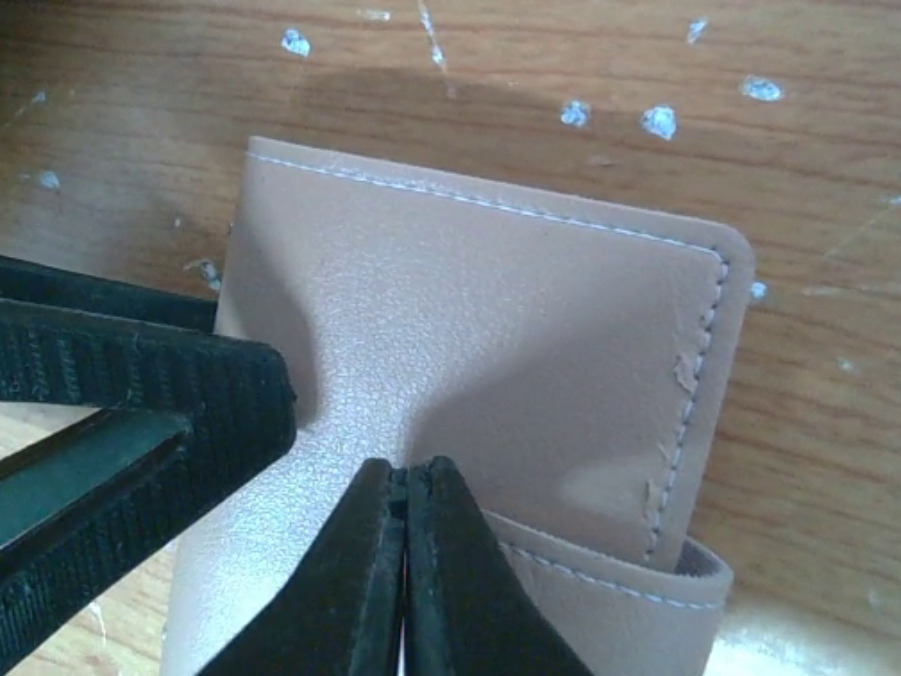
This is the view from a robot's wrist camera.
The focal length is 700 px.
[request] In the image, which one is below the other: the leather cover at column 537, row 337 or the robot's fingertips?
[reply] The robot's fingertips.
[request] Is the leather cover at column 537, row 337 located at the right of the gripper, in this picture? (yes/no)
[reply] Yes.
